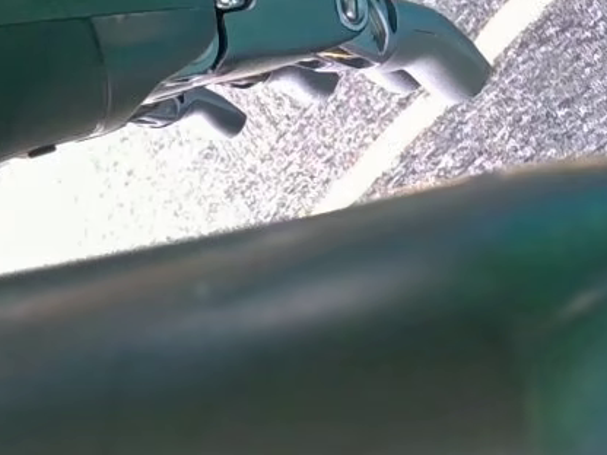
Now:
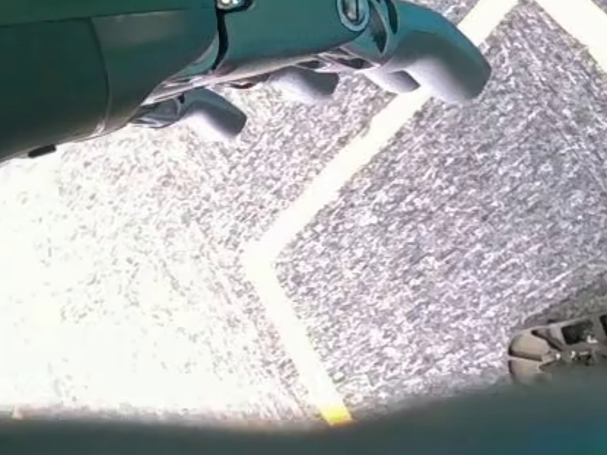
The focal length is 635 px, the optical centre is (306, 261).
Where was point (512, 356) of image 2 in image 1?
hidden
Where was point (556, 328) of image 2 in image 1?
out of view
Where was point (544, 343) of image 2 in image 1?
out of view
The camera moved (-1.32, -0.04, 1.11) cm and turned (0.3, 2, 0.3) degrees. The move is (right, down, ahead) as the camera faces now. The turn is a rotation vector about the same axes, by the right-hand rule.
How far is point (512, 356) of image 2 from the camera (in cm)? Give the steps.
In image 1: hidden, so can't triangulate
Estimated depth ≈ 66.7 cm
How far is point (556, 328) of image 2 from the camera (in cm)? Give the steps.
In image 1: out of view, so can't triangulate
Estimated depth ≈ 63.1 cm
